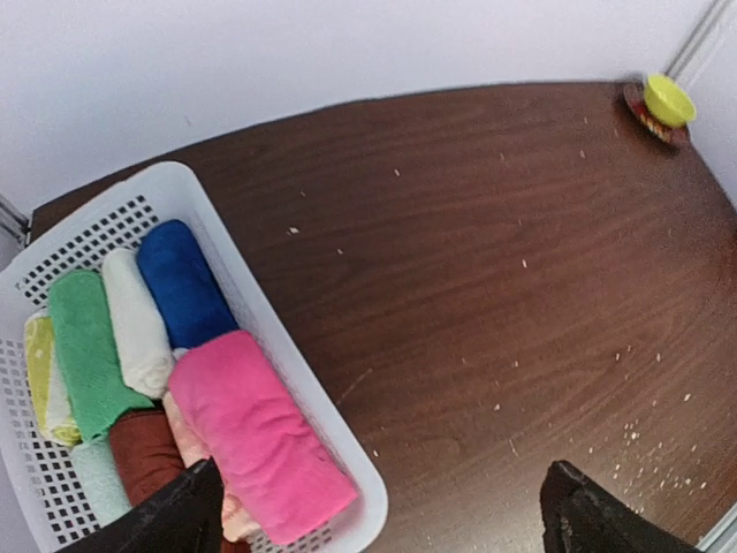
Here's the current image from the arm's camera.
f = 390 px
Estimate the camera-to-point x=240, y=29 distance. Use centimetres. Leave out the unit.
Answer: 33.3
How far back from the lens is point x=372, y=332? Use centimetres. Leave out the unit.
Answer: 36.5
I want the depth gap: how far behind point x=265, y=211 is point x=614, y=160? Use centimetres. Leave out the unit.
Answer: 7.5
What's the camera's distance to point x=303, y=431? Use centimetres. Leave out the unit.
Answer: 23.7
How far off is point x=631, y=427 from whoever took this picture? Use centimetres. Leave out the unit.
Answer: 34.0
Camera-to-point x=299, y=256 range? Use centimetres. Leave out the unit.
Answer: 38.9
